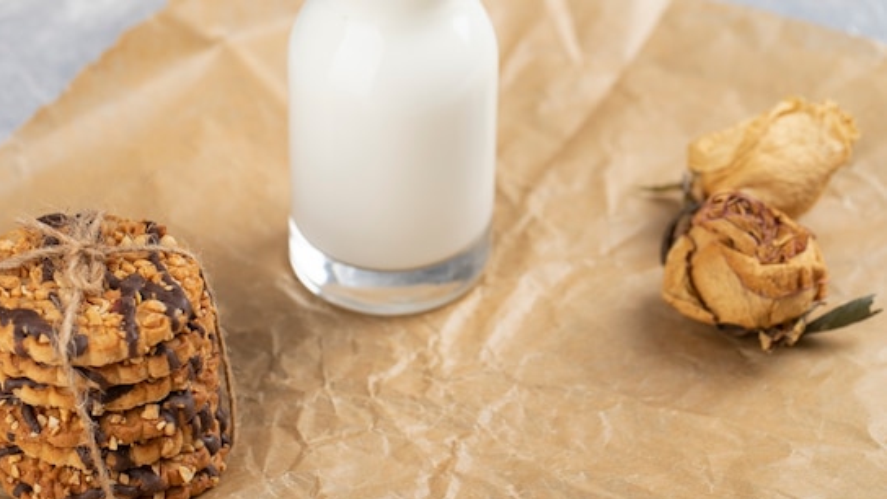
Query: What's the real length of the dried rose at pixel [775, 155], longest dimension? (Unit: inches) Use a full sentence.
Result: Measured end to end, the dried rose at pixel [775, 155] is approximately 2.0 in.
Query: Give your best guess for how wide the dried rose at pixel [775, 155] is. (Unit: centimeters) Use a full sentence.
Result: Side to side, the width of the dried rose at pixel [775, 155] is about 3.0 cm.
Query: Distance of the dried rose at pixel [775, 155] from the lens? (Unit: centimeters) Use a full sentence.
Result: The dried rose at pixel [775, 155] is at a depth of 63.7 cm.
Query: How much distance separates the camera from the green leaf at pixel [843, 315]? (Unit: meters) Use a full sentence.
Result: In camera coordinates, the green leaf at pixel [843, 315] has a depth of 0.600 m.
